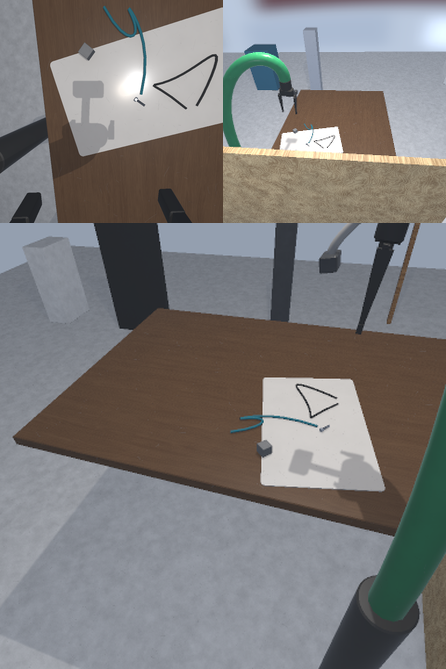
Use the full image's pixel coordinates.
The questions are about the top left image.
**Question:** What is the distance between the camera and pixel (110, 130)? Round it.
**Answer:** 38 centimetres

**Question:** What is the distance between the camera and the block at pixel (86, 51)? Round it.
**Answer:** 33 centimetres

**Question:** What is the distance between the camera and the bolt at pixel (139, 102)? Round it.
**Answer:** 36 centimetres

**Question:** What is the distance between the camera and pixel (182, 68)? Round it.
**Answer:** 35 centimetres

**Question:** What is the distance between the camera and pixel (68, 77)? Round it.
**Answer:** 37 centimetres

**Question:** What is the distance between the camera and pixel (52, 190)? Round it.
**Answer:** 148 centimetres

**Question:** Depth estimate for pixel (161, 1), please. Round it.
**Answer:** 33 centimetres

